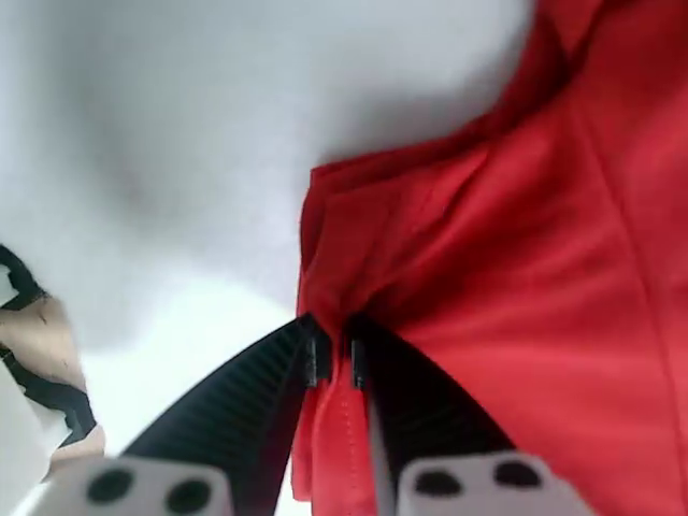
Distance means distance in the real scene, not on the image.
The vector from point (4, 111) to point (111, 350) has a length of 65 mm.
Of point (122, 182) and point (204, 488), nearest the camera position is point (204, 488).
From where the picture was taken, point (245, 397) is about 96 mm away.
